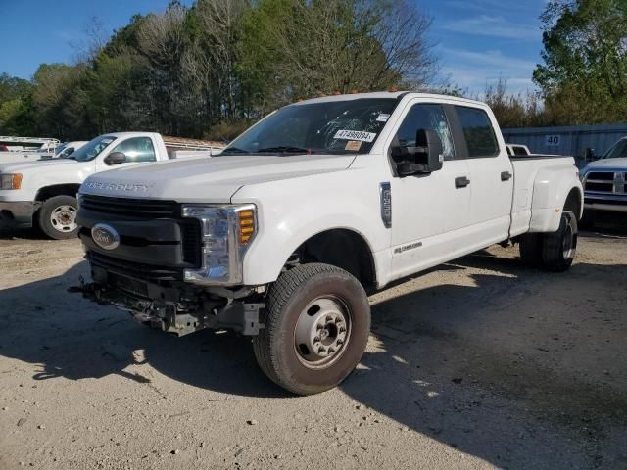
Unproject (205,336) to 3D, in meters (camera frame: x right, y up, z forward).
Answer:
(-0.93, -0.87, 4.67)

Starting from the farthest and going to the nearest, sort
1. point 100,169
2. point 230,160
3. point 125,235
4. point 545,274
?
point 100,169 > point 545,274 > point 230,160 > point 125,235

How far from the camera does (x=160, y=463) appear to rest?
9.25 ft

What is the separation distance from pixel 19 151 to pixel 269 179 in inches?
868

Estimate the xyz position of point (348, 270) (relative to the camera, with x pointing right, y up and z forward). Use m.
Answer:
(0.26, -0.27, 4.11)

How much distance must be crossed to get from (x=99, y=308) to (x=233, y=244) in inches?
117

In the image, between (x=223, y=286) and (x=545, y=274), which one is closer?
(x=223, y=286)

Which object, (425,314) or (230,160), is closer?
(230,160)

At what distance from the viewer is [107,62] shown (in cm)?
5553

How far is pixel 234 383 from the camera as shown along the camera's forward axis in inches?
147

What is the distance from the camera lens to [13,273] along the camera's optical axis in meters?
6.91

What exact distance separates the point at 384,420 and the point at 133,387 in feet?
5.65

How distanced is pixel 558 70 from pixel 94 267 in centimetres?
3077

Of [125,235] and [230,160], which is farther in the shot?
[230,160]

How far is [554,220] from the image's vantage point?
6203 mm

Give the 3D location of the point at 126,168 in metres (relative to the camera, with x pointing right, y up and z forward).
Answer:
(-1.39, 0.49, 4.02)

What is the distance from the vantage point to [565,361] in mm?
4051

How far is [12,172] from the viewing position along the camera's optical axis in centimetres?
891

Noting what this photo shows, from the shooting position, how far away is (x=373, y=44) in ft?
84.9

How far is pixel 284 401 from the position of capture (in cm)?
347

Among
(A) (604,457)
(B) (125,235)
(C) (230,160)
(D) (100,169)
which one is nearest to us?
(A) (604,457)

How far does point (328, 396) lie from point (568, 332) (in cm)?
240

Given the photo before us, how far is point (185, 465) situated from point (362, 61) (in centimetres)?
2528
